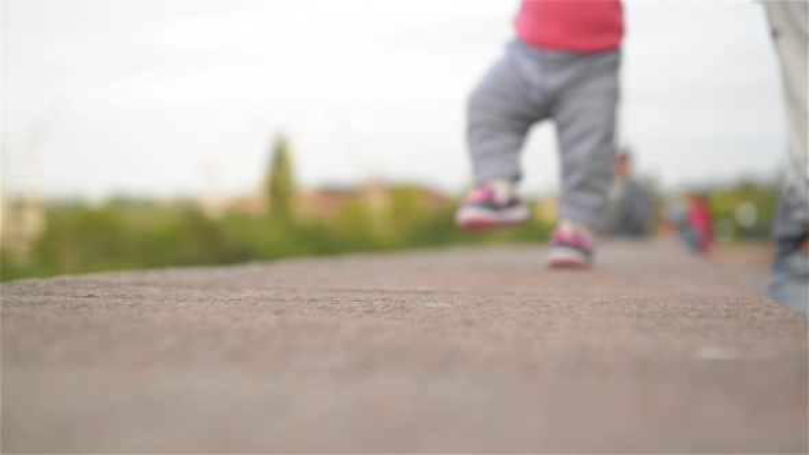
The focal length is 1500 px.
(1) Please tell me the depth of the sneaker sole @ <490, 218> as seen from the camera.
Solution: About 2.6 metres.
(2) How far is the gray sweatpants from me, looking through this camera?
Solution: About 2.8 metres.
